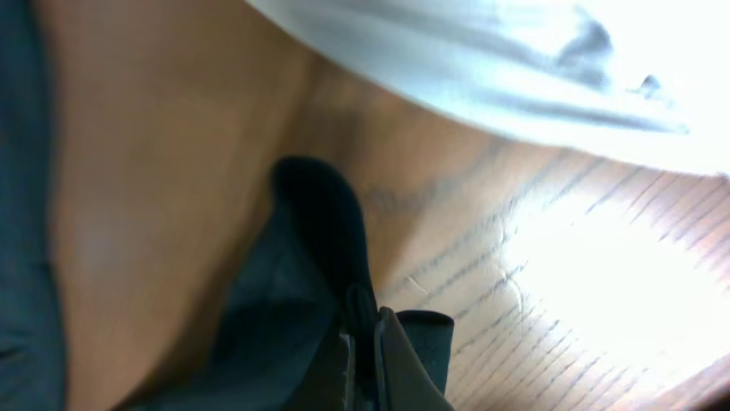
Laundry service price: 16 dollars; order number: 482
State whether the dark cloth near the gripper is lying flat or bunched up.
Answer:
The dark cloth is bunched up into a raised fold.
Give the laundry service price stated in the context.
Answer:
The laundry service price is 16 dollars.
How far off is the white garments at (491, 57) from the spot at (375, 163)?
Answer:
69mm
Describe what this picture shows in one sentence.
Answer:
A close-up view shows dark fabric at a gripper's tips on a brown wood-grain surface, with white cloth at the top right and more dark fabric along the left edge.
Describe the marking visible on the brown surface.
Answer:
The brown surface has dark wood-grain lines running across it.
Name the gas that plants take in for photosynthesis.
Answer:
Carbon dioxide
